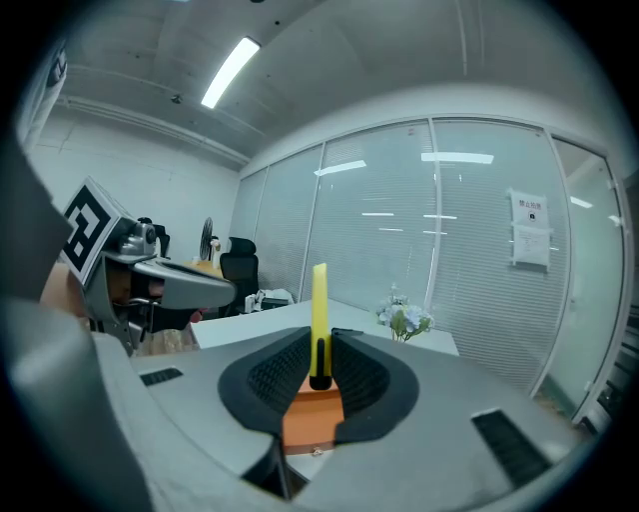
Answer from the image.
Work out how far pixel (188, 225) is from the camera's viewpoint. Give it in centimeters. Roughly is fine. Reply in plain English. The scene depth at pixel (188, 225) is 235 cm.
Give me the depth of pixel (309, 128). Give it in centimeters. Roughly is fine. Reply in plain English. By my estimate, pixel (309, 128) is 173 cm from the camera.
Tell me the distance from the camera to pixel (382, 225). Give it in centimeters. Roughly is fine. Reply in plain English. In camera coordinates, pixel (382, 225) has a depth of 108 cm.
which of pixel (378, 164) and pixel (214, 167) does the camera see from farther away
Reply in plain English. Of pixel (378, 164) and pixel (214, 167), the more distant from the viewpoint is pixel (214, 167).
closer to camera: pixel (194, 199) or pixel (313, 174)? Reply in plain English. Depth-wise, of pixel (194, 199) and pixel (313, 174), the nearer is pixel (313, 174).
